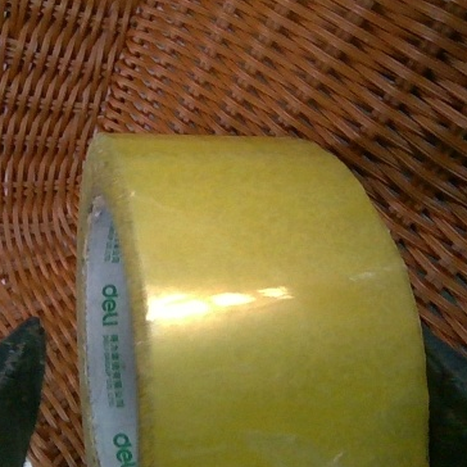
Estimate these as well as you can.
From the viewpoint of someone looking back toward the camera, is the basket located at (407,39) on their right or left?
left

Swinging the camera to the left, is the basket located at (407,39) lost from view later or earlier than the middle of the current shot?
earlier

